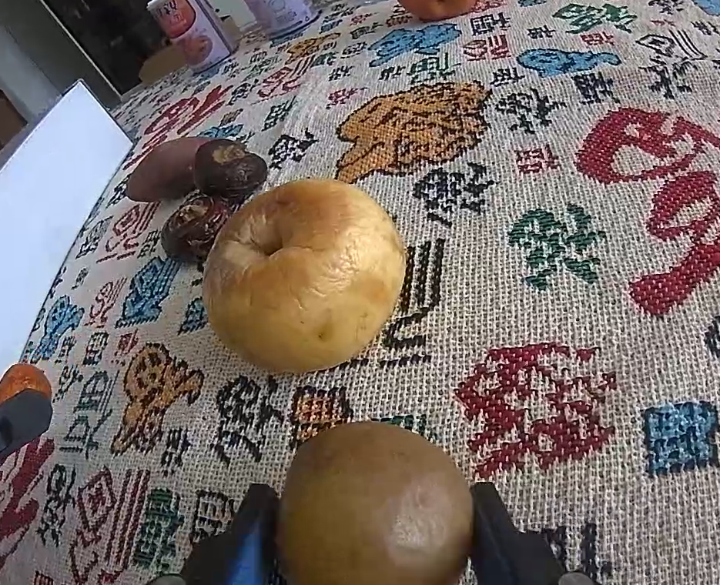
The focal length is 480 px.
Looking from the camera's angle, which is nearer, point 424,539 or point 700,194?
point 424,539

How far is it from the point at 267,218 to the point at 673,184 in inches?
6.09

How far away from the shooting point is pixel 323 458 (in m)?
0.101

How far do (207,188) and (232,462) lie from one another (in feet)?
0.513

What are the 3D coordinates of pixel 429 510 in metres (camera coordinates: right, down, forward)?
(0.015, 0.045, 0.090)

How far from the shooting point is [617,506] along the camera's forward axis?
10.1cm

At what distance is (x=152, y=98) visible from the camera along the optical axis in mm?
563

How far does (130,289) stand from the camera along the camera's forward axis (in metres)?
0.265

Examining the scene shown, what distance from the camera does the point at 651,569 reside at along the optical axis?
3.40 inches

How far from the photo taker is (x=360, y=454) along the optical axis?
0.323 feet

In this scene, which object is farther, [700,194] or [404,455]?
[700,194]

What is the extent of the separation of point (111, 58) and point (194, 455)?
370.8 centimetres

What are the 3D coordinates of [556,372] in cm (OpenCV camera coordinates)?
(5.9, 2.2, 13.2)

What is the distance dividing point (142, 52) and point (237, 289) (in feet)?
11.700

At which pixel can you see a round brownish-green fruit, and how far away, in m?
[376, 529], 0.087 m

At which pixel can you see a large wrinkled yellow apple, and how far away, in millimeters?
(306, 275), 132 millimeters

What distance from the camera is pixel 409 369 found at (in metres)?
0.153

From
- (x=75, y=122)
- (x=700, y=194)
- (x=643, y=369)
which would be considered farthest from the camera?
(x=75, y=122)

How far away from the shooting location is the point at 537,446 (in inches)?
4.73
